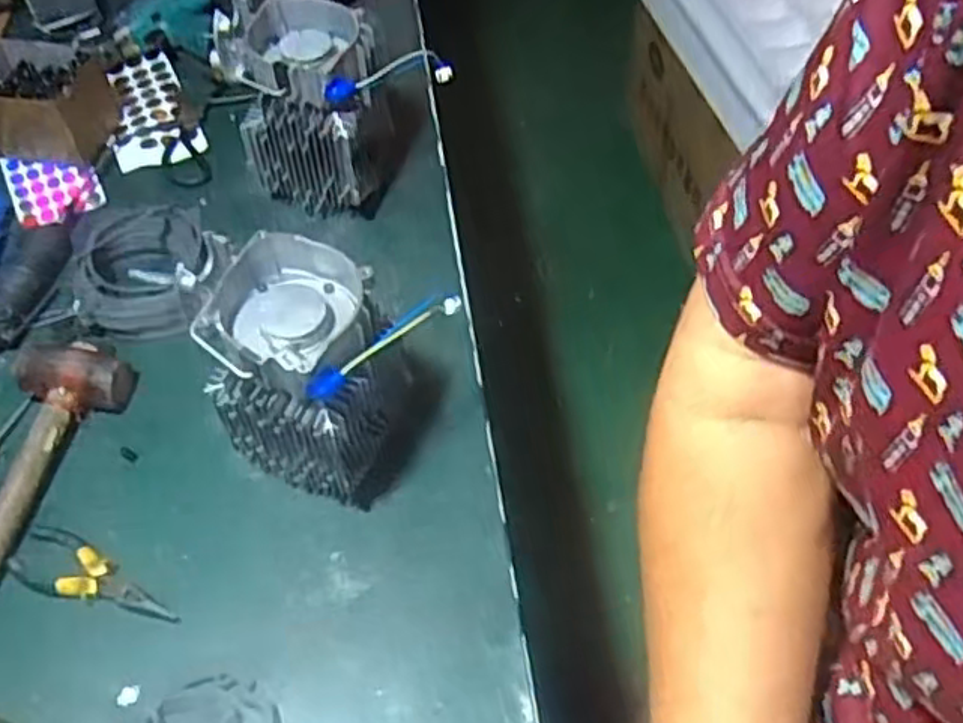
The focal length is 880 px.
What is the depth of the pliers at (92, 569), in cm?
73.9
